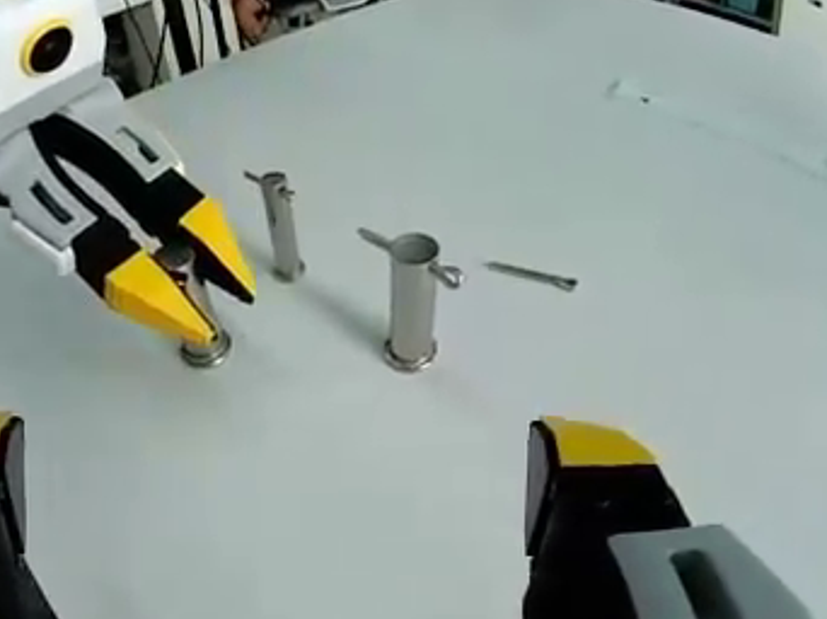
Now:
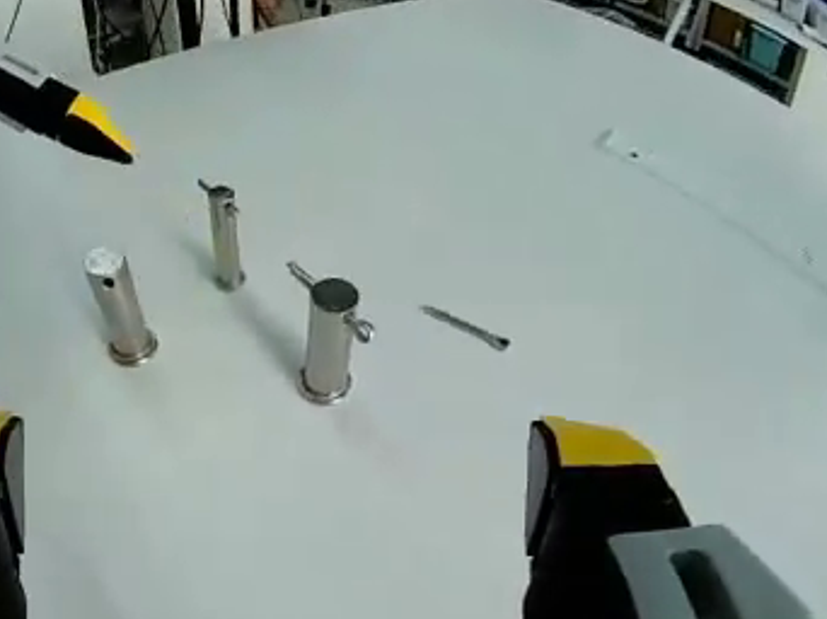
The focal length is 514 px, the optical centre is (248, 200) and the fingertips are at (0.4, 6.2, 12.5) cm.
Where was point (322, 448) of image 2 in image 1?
[413, 415]
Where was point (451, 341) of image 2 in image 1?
[522, 291]
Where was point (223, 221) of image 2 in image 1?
[278, 208]
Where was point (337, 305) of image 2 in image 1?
[420, 257]
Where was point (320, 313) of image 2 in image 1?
[403, 270]
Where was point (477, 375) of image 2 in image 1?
[551, 322]
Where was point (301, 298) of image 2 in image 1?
[377, 263]
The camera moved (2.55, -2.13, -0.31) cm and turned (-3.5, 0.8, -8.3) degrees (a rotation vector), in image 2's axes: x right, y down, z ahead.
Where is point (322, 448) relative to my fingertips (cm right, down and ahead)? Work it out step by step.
Same point in image 1: (413, 415)
Lens distortion: too large to triangulate
Depth ≈ 20.7 cm
Right of the camera ≈ 3.3 cm
Down from the camera ≈ 11.0 cm
Offset = (right, down, depth) − fingertips = (3.3, 11.0, 20.7) − (0.4, 6.2, 12.5) = (2.9, 4.8, 8.2) cm
Between the fingers? no
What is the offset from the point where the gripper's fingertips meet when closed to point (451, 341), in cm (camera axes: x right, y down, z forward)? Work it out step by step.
Same point in image 1: (522, 291)
Lens distortion: too large to triangulate
Depth ≈ 24.9 cm
Right of the camera ≈ 10.7 cm
Down from the camera ≈ 7.4 cm
Offset = (right, down, depth) − fingertips = (10.7, 7.4, 24.9) − (0.4, 6.2, 12.5) = (10.3, 1.2, 12.4) cm
Between the fingers? no
